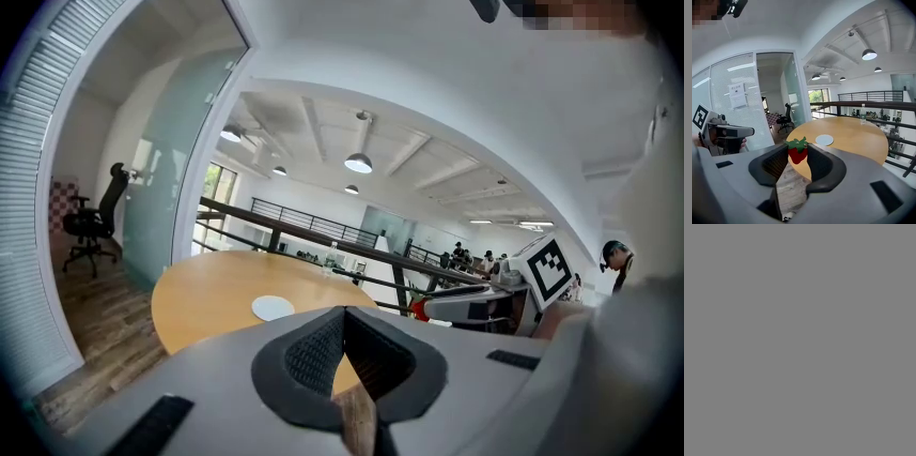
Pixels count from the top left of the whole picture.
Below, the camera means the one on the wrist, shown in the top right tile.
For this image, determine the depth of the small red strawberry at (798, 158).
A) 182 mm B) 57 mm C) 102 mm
C)
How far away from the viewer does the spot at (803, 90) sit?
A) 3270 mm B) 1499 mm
B)
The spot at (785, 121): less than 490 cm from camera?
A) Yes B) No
A)
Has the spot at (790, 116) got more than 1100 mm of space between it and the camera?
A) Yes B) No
A)
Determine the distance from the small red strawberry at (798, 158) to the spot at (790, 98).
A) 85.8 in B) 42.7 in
A)
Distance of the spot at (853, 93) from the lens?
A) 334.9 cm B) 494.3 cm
B)
